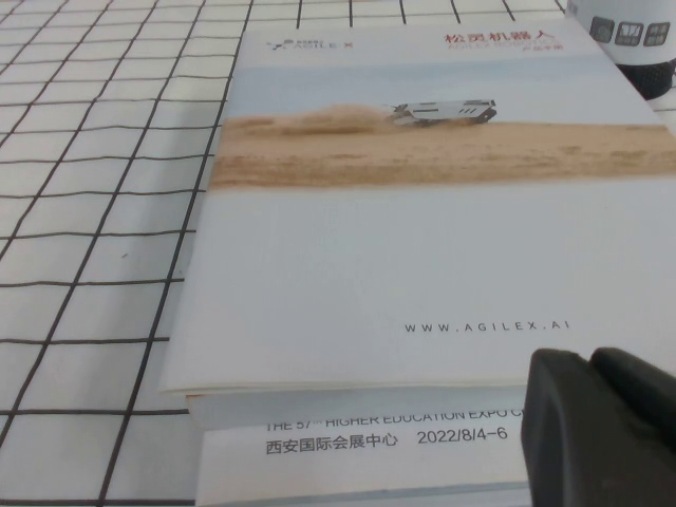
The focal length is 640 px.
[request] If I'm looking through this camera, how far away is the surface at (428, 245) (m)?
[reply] 0.246 m
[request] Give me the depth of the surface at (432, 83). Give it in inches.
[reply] 13.8 in
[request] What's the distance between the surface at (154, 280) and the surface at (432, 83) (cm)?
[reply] 18.3 cm
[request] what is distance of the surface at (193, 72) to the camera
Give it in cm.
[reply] 53.0 cm
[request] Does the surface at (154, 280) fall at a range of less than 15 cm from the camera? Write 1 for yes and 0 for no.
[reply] 0
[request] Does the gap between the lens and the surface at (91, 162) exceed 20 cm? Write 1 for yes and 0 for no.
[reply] 1
